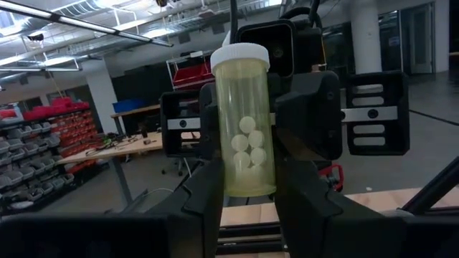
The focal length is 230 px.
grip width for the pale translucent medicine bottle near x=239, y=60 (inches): 0.9
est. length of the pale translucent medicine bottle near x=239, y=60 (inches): 2.5
